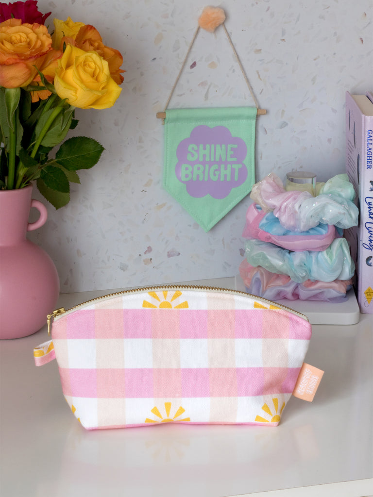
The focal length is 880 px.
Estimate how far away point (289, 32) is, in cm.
97.3
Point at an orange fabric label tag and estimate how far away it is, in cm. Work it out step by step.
Position in the image: (307, 382)
Edges: (302, 398), (313, 366)
Apparent size = sqrt((313 - 302)**2 + (398 - 366)**2) = 34 px
Actual size ~ 3.0 cm
Distance = focal length * actual size / apparent size = 880 * 3.0 / 34 = 77.6 cm
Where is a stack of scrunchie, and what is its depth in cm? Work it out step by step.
Position in the image: (299, 240)
Edges: (281, 298), (318, 183)
Apparent size = sqrt((318 - 281)**2 + (298 - 183)**2) = 121 px
Actual size ~ 12.8 cm
Distance = focal length * actual size / apparent size = 880 * 12.8 / 121 = 93.1 cm
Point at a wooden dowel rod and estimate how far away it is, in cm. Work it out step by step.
Position in the image: (258, 112)
Edges: (157, 116), (266, 111)
Apparent size = sqrt((266 - 157)**2 + (116 - 111)**2) = 109 px
Actual size ~ 12.2 cm
Distance = focal length * actual size / apparent size = 880 * 12.2 / 109 = 98.5 cm
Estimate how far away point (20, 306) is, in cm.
88.2
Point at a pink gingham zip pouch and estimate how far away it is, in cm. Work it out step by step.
Position in the image: (177, 357)
Edges: (36, 359), (304, 356)
Apparent size = sqrt((304 - 36)**2 + (359 - 356)**2) = 268 px
Actual size ~ 22.6 cm
Distance = focal length * actual size / apparent size = 880 * 22.6 / 268 = 74.2 cm
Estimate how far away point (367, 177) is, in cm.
91.5
